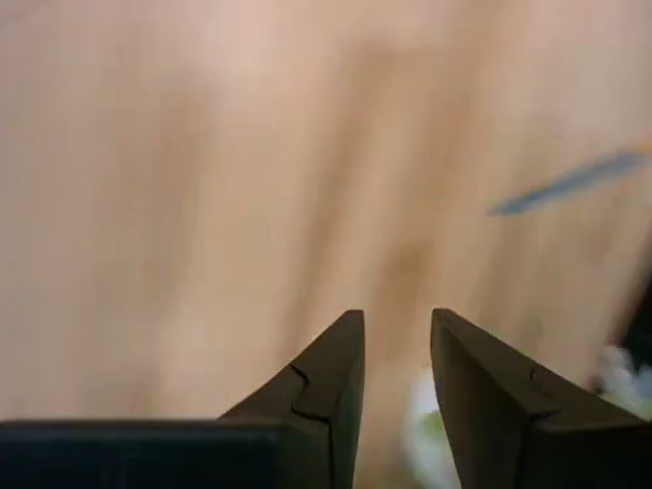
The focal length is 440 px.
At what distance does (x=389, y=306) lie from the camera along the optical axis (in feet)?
0.802

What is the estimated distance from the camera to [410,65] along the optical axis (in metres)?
0.201

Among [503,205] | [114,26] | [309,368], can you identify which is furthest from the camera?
[503,205]

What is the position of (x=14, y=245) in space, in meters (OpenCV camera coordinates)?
(-0.109, 0.000, 0.162)

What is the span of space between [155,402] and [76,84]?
0.136 m

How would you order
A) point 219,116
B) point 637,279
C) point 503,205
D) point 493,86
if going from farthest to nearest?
point 637,279
point 503,205
point 493,86
point 219,116

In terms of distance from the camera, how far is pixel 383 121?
0.672ft

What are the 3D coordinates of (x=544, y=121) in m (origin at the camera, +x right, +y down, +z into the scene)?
(0.127, -0.072, 0.246)

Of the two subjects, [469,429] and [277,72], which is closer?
[469,429]

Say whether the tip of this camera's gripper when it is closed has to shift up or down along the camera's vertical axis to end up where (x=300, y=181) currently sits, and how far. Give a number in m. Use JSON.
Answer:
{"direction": "up", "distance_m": 0.048}

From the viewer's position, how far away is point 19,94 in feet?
0.488

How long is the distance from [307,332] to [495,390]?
16.6 centimetres

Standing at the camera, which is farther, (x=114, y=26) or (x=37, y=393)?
(x=37, y=393)

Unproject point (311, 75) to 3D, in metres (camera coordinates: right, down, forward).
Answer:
(-0.006, -0.070, 0.184)

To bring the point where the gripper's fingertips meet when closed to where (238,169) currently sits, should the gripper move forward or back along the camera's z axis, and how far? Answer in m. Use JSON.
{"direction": "forward", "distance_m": 0.077}

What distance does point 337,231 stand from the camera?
0.705 feet

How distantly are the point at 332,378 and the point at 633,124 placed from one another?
313mm

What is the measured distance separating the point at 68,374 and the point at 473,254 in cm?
21.2

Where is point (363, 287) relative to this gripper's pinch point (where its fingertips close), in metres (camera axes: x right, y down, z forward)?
(0.002, 0.003, 0.124)

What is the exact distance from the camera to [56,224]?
165 millimetres

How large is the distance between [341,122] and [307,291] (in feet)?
0.269

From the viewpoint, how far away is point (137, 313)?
0.188 metres

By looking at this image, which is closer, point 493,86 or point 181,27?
point 181,27

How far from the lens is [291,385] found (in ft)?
0.221

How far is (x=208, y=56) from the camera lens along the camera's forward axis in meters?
0.167

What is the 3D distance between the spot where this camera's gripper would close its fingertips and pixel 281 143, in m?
0.109
